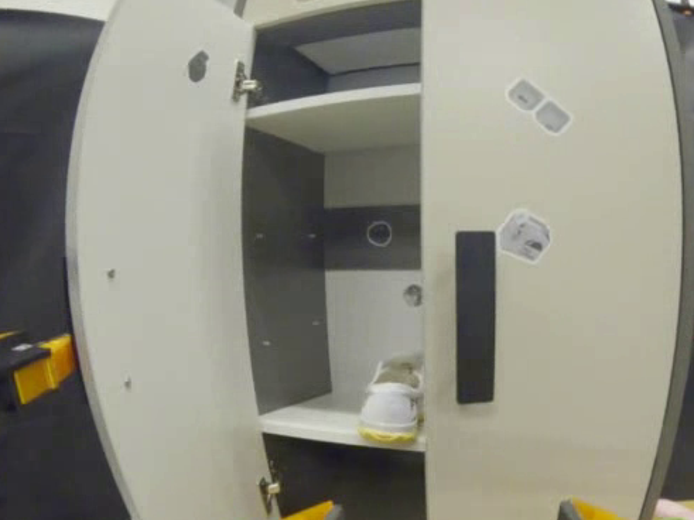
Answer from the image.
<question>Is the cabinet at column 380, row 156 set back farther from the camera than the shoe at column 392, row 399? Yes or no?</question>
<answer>yes</answer>
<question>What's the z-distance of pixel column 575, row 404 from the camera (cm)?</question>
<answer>approximately 36 cm</answer>
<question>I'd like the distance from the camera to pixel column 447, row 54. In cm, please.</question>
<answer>approximately 37 cm</answer>
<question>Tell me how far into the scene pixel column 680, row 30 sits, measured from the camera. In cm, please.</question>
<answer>approximately 76 cm</answer>
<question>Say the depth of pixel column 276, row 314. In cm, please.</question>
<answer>approximately 63 cm</answer>
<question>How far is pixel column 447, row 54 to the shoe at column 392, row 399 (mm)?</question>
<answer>approximately 414 mm</answer>
